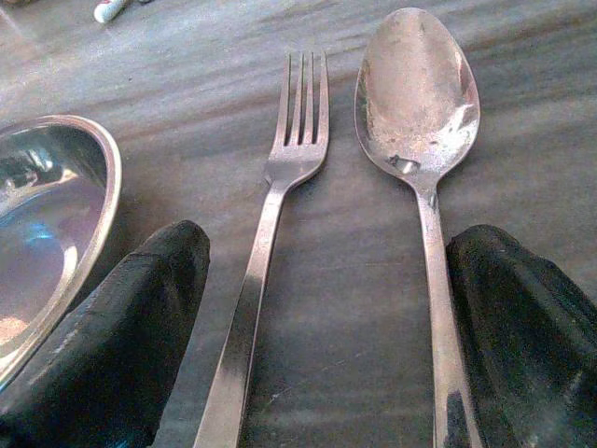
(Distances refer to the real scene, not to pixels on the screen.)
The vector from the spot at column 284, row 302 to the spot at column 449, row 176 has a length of 6.1 centimeters.
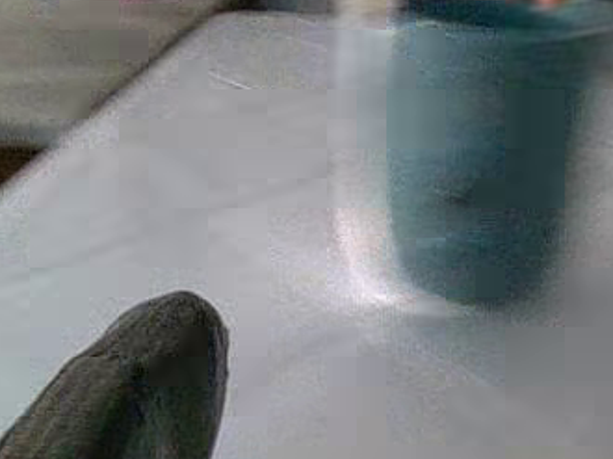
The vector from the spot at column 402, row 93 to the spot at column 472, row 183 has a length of 3.1 centimeters.
